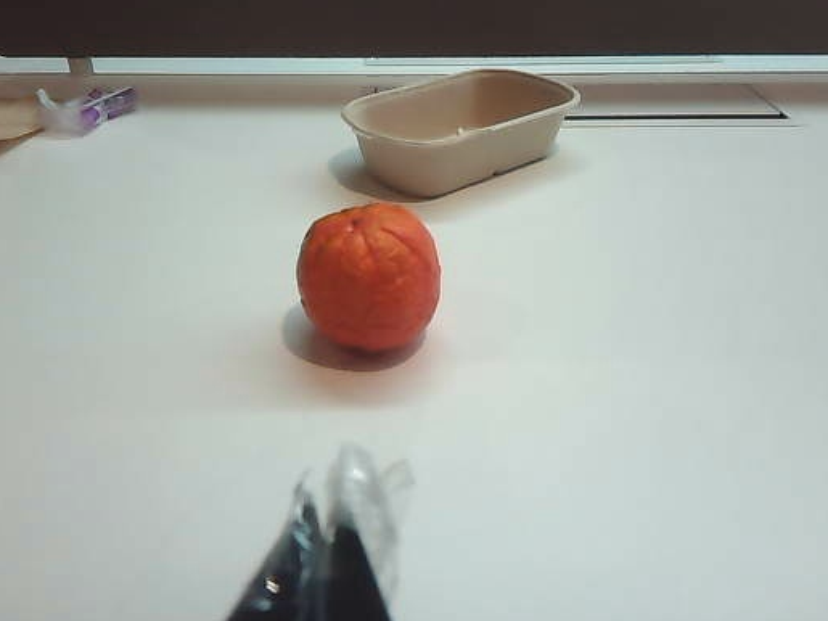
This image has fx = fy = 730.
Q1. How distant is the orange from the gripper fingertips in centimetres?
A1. approximately 23.1 cm

